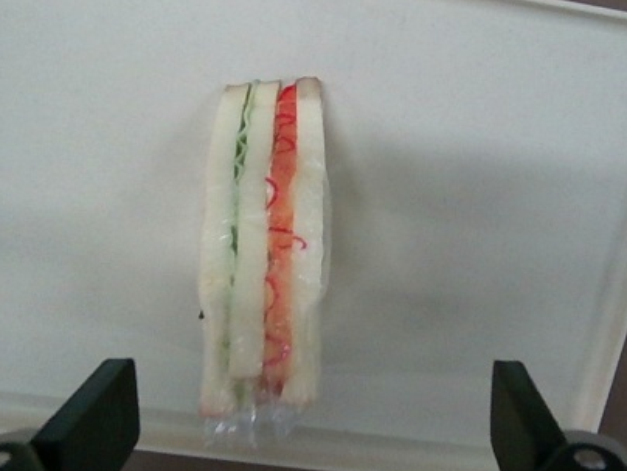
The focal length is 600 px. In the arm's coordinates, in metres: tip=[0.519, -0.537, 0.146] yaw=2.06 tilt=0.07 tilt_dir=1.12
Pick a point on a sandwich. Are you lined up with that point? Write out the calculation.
Sandwich: pixel (264, 246)
Going straight down, the gripper lands at: (325, 261)
Error right in the image ≈ -0.024 m
Error up in the image ≈ 0.006 m
Image right, in the arm's axes = (cos(yaw), sin(yaw)) = (cos(2.06), sin(2.06)) = (-0.470, 0.883)
Image up, in the arm's axes = (-sin(yaw), cos(yaw)) = (-0.883, -0.470)
Move = error right × image right + error up × image up = -0.024 × (-0.470, 0.883) + 0.006 × (-0.883, -0.470) = (0.006, -0.024) m
New position = tip + move = (0.519, -0.537) + (0.006, -0.024) = (0.525, -0.561) m
Distance to move = √(0.006² + (-0.024)²) = 0.025 m
Lined up (within 0.02 m)? 0.025 ≥ 0.02, so no
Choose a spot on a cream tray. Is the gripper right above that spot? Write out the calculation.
Cream tray: pixel (484, 153)
Going straight down, the gripper lands at: (325, 261)
Error right in the image ≈ 0.081 m
Error up in the image ≈ 0.031 m
Image right, in the arm's axes = (cos(yaw), sin(yaw)) = (cos(2.06), sin(2.06)) = (-0.470, 0.883)
Image up, in the arm's axes = (-sin(yaw), cos(yaw)) = (-0.883, -0.470)
Move = error right × image right + error up × image up = 0.081 × (-0.470, 0.883) + 0.031 × (-0.883, -0.470) = (-0.065, 0.057) m
New position = tip + move = (0.519, -0.537) + (-0.065, 0.057) = (0.454, -0.480) m
Distance to move = √((-0.065)² + 0.057²) = 0.086 m
Lined up (within 0.02 m)? 0.086 ≥ 0.02, so no
